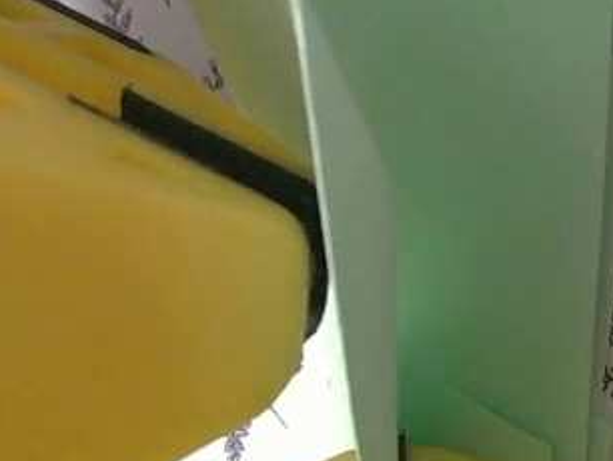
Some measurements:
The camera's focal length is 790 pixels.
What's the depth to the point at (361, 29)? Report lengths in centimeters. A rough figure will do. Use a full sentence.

In camera coordinates, the point at (361, 29) has a depth of 8 cm.

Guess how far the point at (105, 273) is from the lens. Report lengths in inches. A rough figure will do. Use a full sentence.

In this image, the depth of the point at (105, 273) is roughly 2 in.

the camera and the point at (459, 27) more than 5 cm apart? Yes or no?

Yes.

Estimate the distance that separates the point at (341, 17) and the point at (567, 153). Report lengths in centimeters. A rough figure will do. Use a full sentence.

A straight line from the point at (341, 17) to the point at (567, 153) would be 3 cm long.

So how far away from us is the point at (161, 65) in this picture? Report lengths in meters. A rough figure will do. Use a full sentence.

The distance between the lens and the point at (161, 65) is 0.09 m.

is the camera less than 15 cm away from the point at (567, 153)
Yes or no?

Yes.

